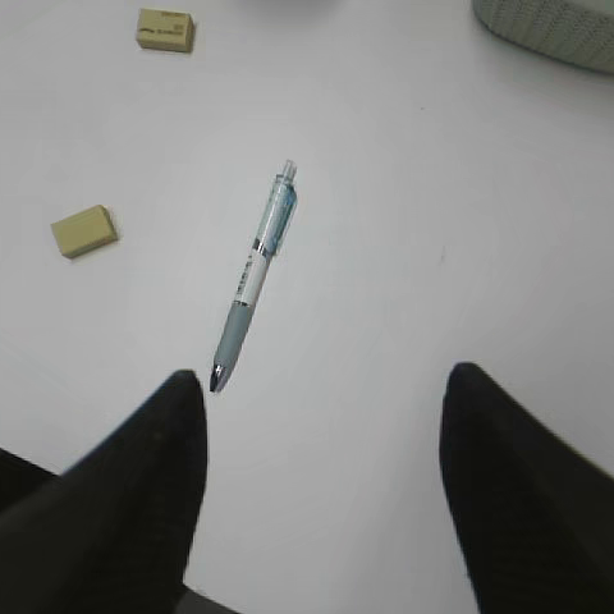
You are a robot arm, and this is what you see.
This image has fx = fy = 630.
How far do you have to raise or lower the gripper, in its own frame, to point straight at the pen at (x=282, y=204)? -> Down 4 cm
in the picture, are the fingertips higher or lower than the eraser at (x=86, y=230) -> Lower
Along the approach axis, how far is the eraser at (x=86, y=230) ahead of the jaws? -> Approximately 26 cm
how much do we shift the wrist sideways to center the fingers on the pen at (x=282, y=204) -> Left 2 cm
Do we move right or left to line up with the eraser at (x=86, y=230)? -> Left
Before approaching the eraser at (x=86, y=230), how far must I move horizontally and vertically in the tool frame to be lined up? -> Left 14 cm / down 5 cm
